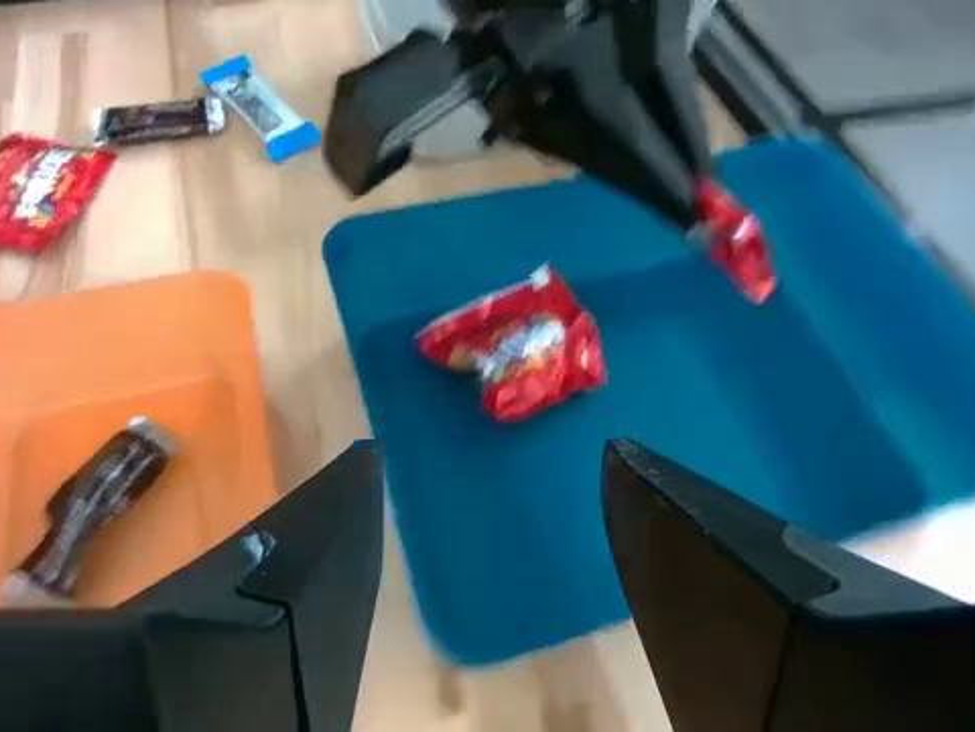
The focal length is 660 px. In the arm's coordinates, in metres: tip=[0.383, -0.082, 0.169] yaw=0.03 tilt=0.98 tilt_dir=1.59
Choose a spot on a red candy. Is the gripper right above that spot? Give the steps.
Red candy: pixel (521, 336)
Where the gripper would land: (474, 674)
Offset right in the image ≈ 0.024 m
Offset up in the image ≈ 0.142 m
Image right, in the arm's axes = (cos(yaw), sin(yaw)) = (cos(0.03), sin(0.03)) = (1.000, 0.030)
Image up, in the arm's axes = (-sin(yaw), cos(yaw)) = (-0.030, 1.000)
Move = offset right × image right + offset up × image up = 0.024 × (1.000, 0.030) + 0.142 × (-0.030, 1.000) = (0.020, 0.143) m
Goal = tip + move = (0.383, -0.082) + (0.020, 0.143) = (0.403, 0.061) m
Length of the move = √(0.020² + 0.143²) = 0.144 m
Lined up (within 0.02 m)? 0.144 ≥ 0.02, so no
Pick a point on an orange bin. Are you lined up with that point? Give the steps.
Orange bin: pixel (29, 377)
Where the gripper would land: (474, 674)
Offset right in the image ≈ -0.190 m
Offset up in the image ≈ 0.111 m
Image right, in the arm's axes = (cos(yaw), sin(yaw)) = (cos(0.03), sin(0.03)) = (1.000, 0.030)
Image up, in the arm's axes = (-sin(yaw), cos(yaw)) = (-0.030, 1.000)
Move = offset right × image right + offset up × image up = -0.190 × (1.000, 0.030) + 0.111 × (-0.030, 1.000) = (-0.193, 0.105) m
Goal = tip + move = (0.383, -0.082) + (-0.193, 0.105) = (0.190, 0.023) m
Length of the move = √((-0.193)² + 0.105²) = 0.220 m
Lined up (within 0.02 m)? 0.220 ≥ 0.02, so no
